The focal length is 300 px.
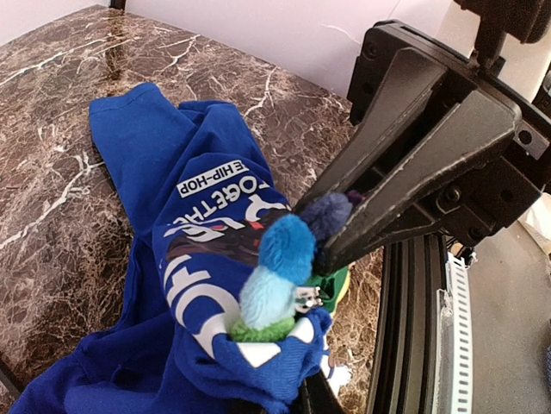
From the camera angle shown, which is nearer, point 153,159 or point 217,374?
point 217,374

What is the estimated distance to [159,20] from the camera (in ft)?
1.84

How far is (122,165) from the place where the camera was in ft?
0.81

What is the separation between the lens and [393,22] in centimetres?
11.0

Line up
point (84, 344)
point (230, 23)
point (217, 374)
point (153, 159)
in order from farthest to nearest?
1. point (230, 23)
2. point (153, 159)
3. point (84, 344)
4. point (217, 374)

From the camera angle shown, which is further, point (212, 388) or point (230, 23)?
point (230, 23)

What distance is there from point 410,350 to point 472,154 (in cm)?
26.5

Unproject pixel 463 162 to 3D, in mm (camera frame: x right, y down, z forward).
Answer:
(57, -13, 74)

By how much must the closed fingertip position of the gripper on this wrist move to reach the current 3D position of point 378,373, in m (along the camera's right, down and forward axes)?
(0.099, 0.106, 0.145)

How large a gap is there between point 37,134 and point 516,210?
41.4cm

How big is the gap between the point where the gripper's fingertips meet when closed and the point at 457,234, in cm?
9.7

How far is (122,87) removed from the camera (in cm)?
34.7

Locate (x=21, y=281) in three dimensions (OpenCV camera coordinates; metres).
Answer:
(-0.202, 0.062, 0.175)

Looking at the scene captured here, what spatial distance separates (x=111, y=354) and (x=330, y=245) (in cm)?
17.7

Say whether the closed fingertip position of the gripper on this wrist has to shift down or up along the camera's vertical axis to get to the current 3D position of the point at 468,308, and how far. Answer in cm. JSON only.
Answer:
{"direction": "down", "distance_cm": 8.4}

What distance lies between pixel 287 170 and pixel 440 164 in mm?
283

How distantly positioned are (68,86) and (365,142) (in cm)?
40.9

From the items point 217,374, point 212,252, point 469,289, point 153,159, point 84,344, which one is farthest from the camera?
point 469,289

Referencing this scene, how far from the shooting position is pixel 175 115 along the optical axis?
0.28 m

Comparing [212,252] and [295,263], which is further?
[212,252]

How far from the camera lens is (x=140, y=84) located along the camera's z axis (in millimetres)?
297

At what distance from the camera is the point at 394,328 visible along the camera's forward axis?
273 mm

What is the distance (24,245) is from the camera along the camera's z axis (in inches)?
7.52

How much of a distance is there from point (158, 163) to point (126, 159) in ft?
0.11

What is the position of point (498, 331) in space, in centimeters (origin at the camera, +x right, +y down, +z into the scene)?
(33.0, 18.2, 31.2)

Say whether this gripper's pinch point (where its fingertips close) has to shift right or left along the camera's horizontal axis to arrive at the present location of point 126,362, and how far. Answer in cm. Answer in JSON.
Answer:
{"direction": "left", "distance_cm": 10.1}

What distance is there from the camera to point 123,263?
221 mm
